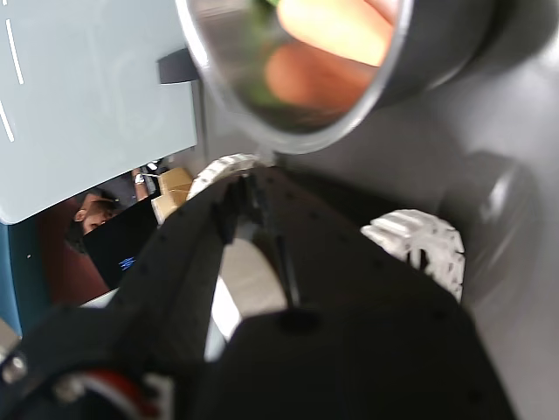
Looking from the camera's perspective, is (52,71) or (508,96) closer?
(508,96)

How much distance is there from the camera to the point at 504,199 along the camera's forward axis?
7.56 inches

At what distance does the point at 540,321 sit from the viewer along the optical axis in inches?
7.30

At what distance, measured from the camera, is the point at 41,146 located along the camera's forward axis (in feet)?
1.475

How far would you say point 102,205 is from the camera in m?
1.602

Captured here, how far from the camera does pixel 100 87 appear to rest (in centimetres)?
45.4

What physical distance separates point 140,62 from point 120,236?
684 millimetres

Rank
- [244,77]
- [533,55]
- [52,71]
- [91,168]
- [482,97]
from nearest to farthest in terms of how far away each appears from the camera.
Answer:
[533,55]
[482,97]
[244,77]
[52,71]
[91,168]

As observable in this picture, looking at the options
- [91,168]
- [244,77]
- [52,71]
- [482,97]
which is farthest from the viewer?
[91,168]

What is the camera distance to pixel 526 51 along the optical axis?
0.138 metres

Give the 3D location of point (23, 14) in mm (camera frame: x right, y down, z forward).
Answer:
(-308, -247, 318)

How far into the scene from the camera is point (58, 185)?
504mm

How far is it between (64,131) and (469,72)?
0.496 metres

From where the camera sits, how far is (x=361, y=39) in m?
0.209

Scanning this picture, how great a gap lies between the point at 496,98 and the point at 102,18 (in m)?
0.451

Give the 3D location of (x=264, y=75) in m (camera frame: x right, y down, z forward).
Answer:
(-0.004, -0.095, 0.249)

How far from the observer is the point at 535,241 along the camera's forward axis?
178 mm

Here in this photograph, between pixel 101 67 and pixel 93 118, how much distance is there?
7.7cm

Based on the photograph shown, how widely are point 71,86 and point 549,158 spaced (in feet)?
1.709

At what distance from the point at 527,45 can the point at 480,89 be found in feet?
0.151

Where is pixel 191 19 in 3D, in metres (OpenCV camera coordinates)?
(-0.058, -0.143, 0.244)

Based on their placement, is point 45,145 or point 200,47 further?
point 45,145

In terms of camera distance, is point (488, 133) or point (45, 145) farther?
point (45, 145)
